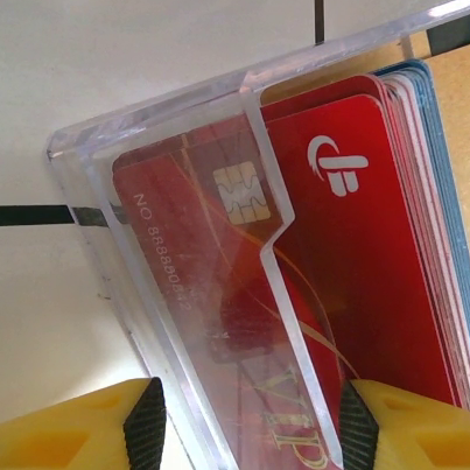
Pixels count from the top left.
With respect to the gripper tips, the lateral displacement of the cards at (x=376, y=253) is 2.0 centimetres right.
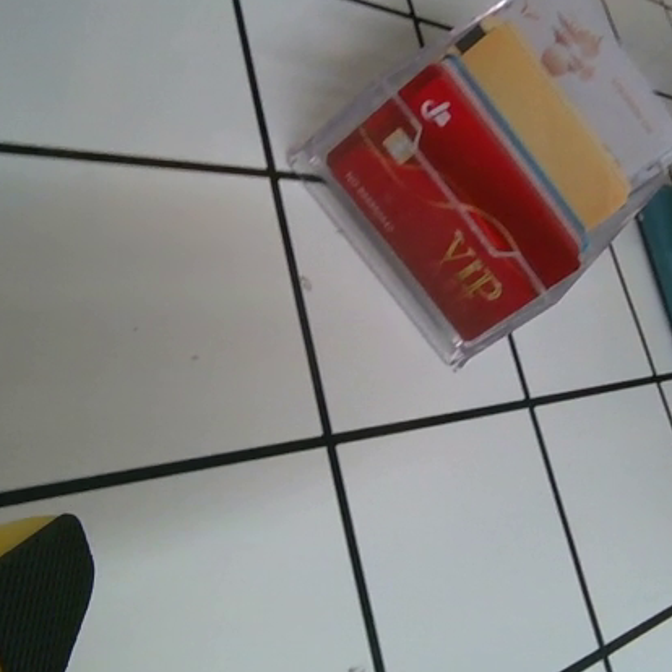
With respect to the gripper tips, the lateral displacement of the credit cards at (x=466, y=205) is 2.6 centimetres right.
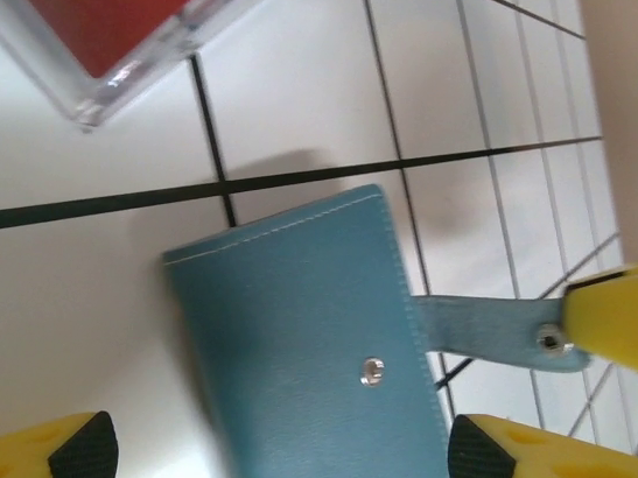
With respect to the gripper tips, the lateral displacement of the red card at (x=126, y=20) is 3.2 centimetres left.
